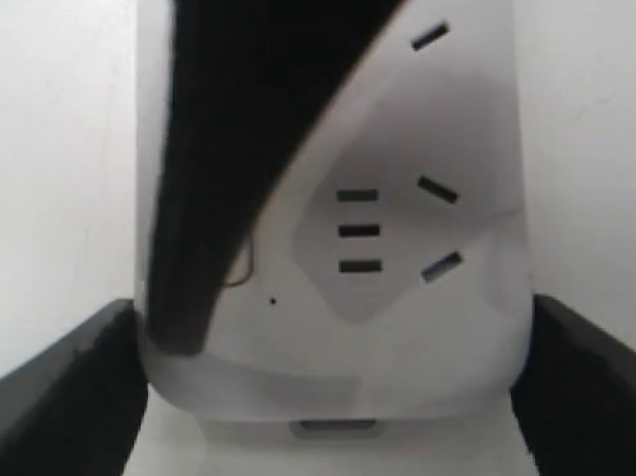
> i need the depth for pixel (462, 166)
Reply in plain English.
Along the camera's viewing axis, pixel (462, 166) is 4.1 in out.
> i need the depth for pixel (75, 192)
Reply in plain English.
Along the camera's viewing axis, pixel (75, 192) is 5.7 in out.
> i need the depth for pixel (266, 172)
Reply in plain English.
Along the camera's viewing axis, pixel (266, 172) is 4.2 in out.
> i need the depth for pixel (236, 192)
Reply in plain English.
Along the camera's viewing axis, pixel (236, 192) is 4.2 in out.
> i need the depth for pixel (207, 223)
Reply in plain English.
Along the camera's viewing axis, pixel (207, 223) is 4.2 in out.
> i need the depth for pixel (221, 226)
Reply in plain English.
Along the camera's viewing axis, pixel (221, 226) is 4.2 in out.
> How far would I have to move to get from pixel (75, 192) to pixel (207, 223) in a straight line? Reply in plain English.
Pixel (207, 223) lies at a distance from pixel (75, 192) of about 2.1 in.
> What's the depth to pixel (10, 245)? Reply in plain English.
The camera is separated from pixel (10, 245) by 5.7 in.
